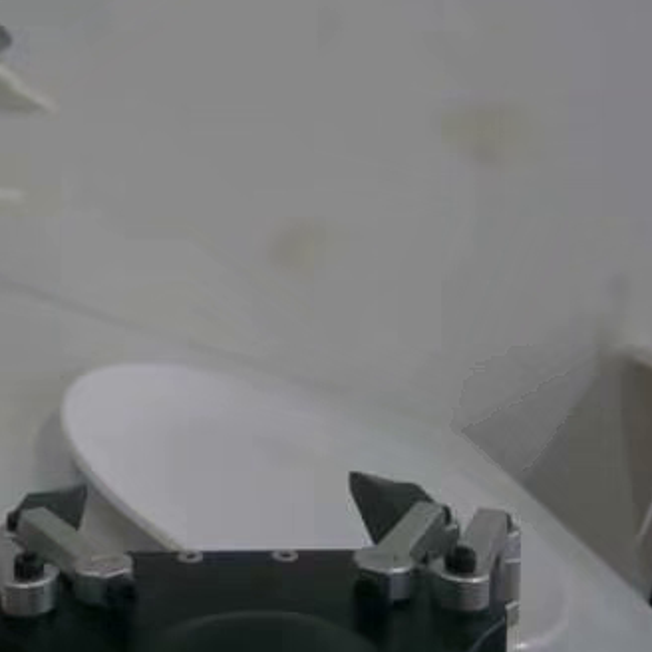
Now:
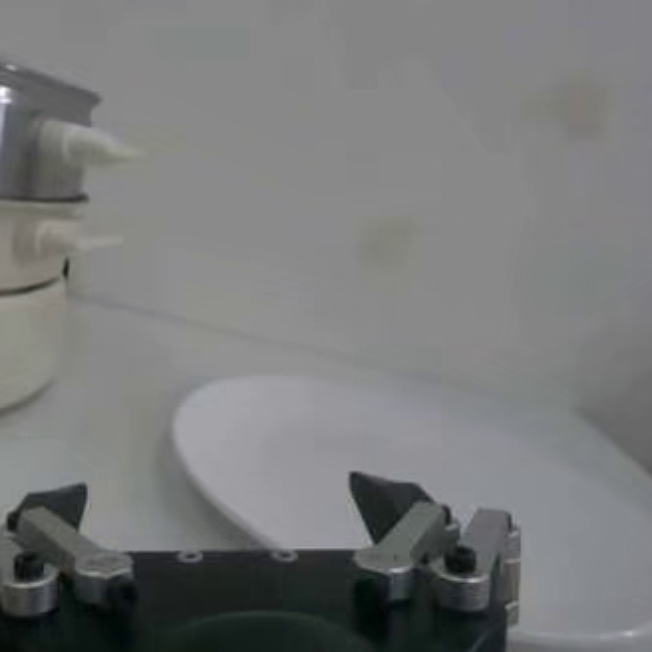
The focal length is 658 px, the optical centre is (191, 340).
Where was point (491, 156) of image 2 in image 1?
[402, 171]
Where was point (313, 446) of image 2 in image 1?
[211, 442]
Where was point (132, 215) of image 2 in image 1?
[33, 190]
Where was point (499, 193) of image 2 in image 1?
[407, 210]
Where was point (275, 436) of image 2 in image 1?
[172, 429]
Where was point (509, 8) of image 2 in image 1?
[430, 30]
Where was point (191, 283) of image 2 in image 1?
[92, 269]
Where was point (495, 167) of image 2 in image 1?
[405, 184]
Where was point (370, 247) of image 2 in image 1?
[279, 250]
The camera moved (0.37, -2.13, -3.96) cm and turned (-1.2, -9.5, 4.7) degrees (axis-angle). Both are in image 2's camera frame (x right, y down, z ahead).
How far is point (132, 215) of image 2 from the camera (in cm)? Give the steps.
Match in image 1: (33, 190)
Lens distortion: small
Without the rotation = (33, 190) rotated by (1.2, 9.5, -4.7) degrees = (132, 188)
Disparity in y = 188 - 215 = -27 px
Pixels from centre = 188 - 340 = -152 px
Depth = (focal length * move down - pixels from centre * move ahead) / disparity = (658 * (-2.13) - (-152) * (-3.96)) / (-27) = (-1401.54 - 601.92) / (-27) = -2003.46 / (-27) = 74.2 cm
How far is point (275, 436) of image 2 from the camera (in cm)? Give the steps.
Match in image 1: (172, 429)
Lens distortion: small
Without the rotation = (172, 429) rotated by (1.2, 9.5, -4.7) degrees = (288, 413)
Disparity in y = 413 - 436 = -23 px
Pixels from centre = 413 - 340 = 73 px
Depth = (focal length * move down - pixels from centre * move ahead) / disparity = (658 * (-2.13) - 73 * (-3.96)) / (-23) = (-1401.54 - (-289.08)) / (-23) = -1112.46 / (-23) = 48.4 cm
